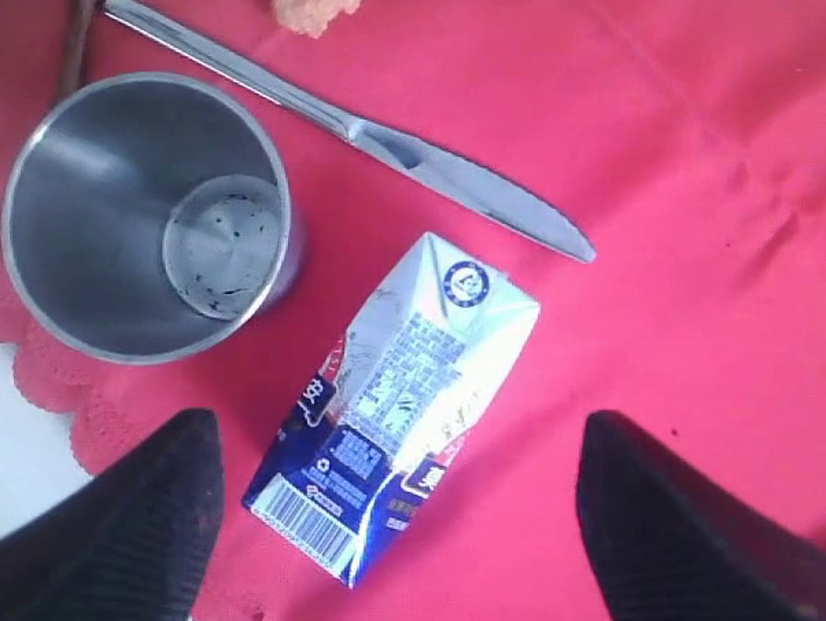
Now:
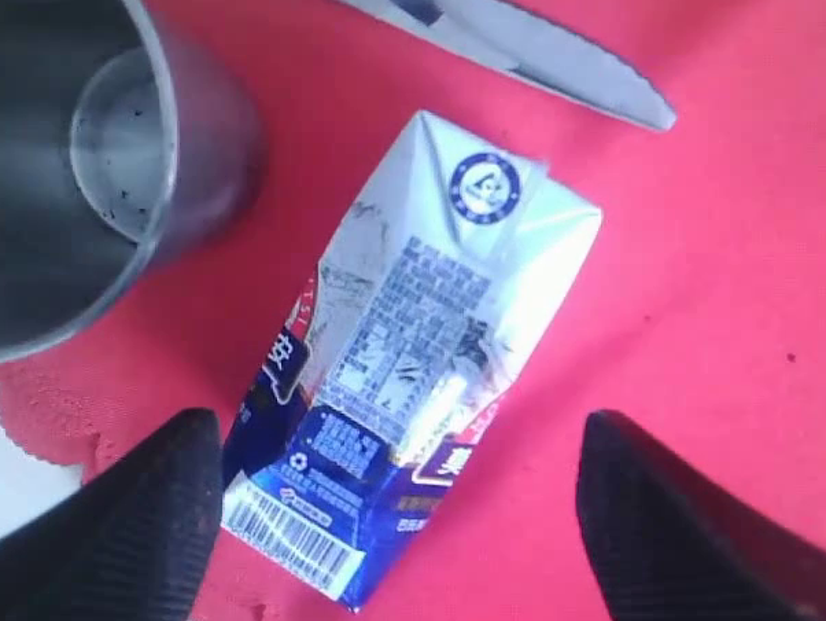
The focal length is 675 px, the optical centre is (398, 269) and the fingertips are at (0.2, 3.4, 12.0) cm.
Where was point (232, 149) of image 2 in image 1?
[298, 244]
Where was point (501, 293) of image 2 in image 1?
[472, 354]
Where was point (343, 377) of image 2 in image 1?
[361, 405]
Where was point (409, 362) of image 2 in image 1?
[407, 397]
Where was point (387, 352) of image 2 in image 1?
[393, 389]
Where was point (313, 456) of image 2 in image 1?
[334, 462]
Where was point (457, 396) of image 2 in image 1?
[438, 424]
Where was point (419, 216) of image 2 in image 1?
[422, 299]
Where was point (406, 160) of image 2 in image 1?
[417, 262]
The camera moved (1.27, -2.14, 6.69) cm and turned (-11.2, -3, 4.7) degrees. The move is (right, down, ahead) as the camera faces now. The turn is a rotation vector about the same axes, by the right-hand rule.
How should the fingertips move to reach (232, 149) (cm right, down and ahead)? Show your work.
Same point in image 1: (298, 244)
Lens distortion: small
With the camera's turn undone = (298, 244) rotated by (11.2, 3, -4.7) degrees = (325, 117)
Shift in x = 325 - 232 = 93 px
Pixels from centre = 325 - 398 = -73 px
Depth = (focal length * move right - pixels from centre * move ahead) / shift = (675 * 1.27 - (-73) * 6.69) / 93 = (857.25 - (-488.37)) / 93 = 1345.62 / 93 = 14.5 cm
Right of the camera = (x - centre x) * depth / focal length = (232 - 398) * 14.5 / 675 = -3.6 cm
Down from the camera = (y - centre y) * depth / focal length = (149 - 269) * 14.5 / 675 = -2.6 cm
Offset = (right, down, depth) - fingertips = (-3.6, -2.6, 14.5) - (0.2, 3.4, 12.0) = (-3.8, -6.0, 2.5) cm
If I closed now, would that point be between the fingertips? no
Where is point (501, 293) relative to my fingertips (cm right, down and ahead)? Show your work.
Same point in image 1: (472, 354)
Lens distortion: small
With the camera's turn undone = (472, 354) rotated by (11.2, 3, -4.7) degrees = (509, 214)
Shift in y = 214 - 293 = -79 px
Pixels from centre = 214 - 269 = -55 px
Depth = (focal length * move down - pixels from centre * move ahead) / shift = (675 * (-2.14) - (-55) * 6.69) / (-79) = (-1444.5 - (-367.95)) / (-79) = -1076.55 / (-79) = 13.6 cm
Right of the camera = (x - centre x) * depth / focal length = (501 - 398) * 13.6 / 675 = 2.1 cm
Down from the camera = (y - centre y) * depth / focal length = (293 - 269) * 13.6 / 675 = 0.5 cm
Offset = (right, down, depth) - fingertips = (2.1, 0.5, 13.6) - (0.2, 3.4, 12.0) = (1.9, -2.9, 1.6) cm
If I closed now, would that point be between the fingertips? no
